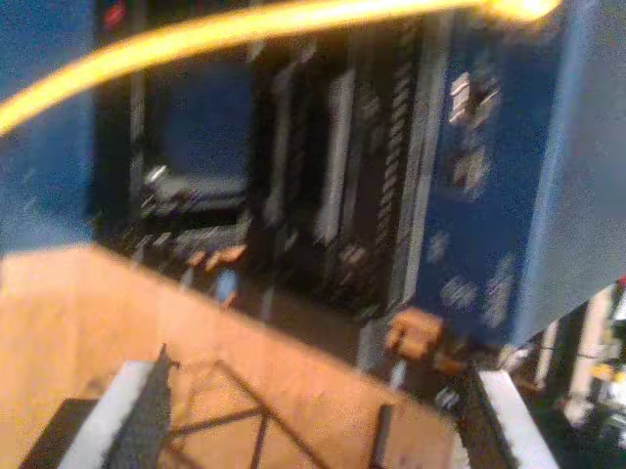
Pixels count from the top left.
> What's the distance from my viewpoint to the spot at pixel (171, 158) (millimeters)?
roughly 340 mm
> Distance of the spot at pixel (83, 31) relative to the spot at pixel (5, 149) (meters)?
roughly 0.068 m
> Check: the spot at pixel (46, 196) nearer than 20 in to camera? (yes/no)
yes
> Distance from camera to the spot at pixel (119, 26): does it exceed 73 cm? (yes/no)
no
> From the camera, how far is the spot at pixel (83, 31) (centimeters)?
roughly 29.3 cm
